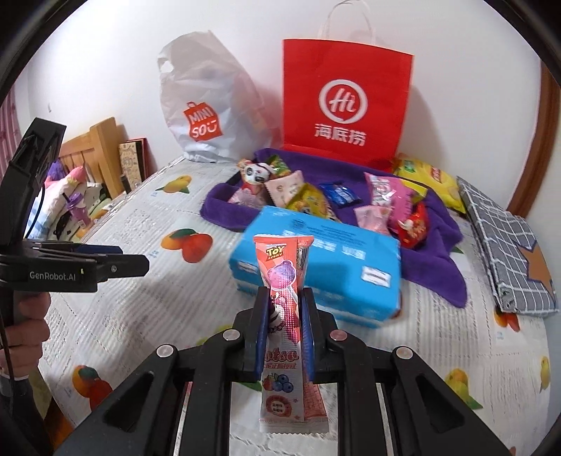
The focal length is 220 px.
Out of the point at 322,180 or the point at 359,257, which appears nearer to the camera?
the point at 359,257

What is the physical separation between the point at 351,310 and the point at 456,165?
0.500m

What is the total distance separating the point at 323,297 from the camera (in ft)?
0.587

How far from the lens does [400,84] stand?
0.250m

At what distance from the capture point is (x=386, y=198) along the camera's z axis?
0.275m

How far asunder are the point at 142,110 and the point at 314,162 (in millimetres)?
680

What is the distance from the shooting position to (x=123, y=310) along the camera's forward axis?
0.190m

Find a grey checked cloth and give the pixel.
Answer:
(505, 245)

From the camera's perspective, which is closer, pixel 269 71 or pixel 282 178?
pixel 282 178

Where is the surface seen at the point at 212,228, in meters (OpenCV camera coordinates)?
(-0.104, -0.014, 0.299)

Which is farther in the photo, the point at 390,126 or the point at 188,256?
the point at 390,126

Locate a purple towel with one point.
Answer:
(438, 252)

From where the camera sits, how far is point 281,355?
93 millimetres

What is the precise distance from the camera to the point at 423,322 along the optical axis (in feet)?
0.637

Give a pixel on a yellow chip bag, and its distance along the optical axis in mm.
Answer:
[431, 179], 363 mm

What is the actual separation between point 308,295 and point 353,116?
1.140ft

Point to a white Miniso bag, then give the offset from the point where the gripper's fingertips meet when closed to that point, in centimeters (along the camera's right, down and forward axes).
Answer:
(207, 105), offset (-15.4, -29.9, 21.8)

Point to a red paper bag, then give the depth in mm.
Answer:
(343,101), 314 mm

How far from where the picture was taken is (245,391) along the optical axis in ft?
0.486

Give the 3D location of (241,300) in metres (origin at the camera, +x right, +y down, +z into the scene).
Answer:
(-0.046, 0.065, 0.219)

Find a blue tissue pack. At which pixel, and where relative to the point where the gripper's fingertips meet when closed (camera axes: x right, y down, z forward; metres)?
(336, 259), offset (0.044, -0.018, 0.055)

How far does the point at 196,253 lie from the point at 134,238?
0.409 feet

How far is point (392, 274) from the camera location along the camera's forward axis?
17.4 cm
